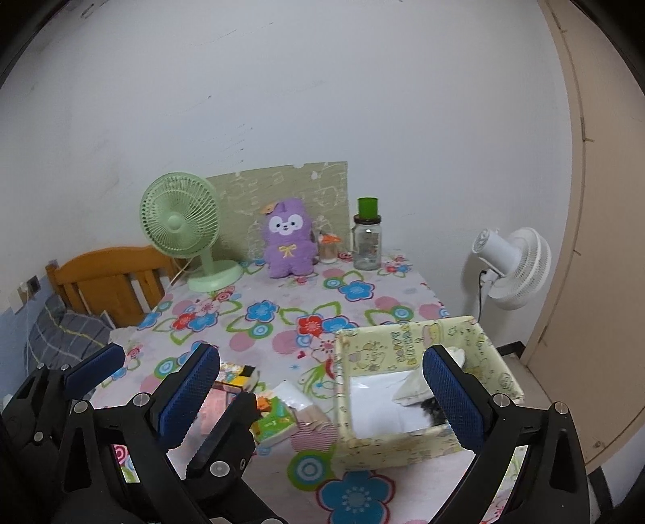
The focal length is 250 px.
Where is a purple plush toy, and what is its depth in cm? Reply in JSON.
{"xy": [290, 252], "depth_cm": 63.7}
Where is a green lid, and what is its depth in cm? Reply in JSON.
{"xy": [368, 204], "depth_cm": 59.2}
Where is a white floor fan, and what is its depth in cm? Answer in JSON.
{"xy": [518, 260], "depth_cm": 59.8}
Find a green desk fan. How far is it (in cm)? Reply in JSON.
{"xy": [177, 210], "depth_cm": 47.5}
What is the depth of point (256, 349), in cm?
42.0
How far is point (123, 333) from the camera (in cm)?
59.8
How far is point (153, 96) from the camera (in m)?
0.500
